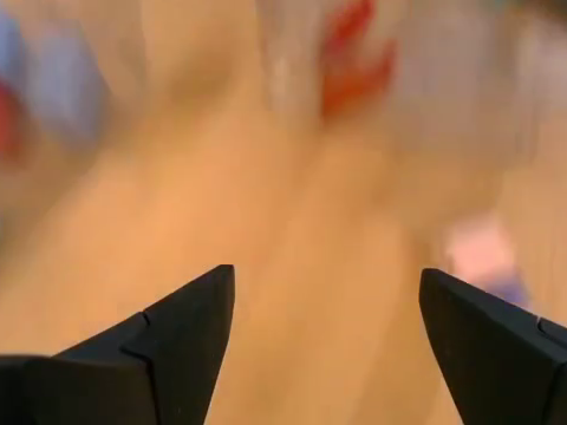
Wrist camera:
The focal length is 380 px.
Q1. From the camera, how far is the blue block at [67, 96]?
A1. 304 mm.

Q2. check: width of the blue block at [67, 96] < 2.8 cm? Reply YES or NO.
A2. NO.

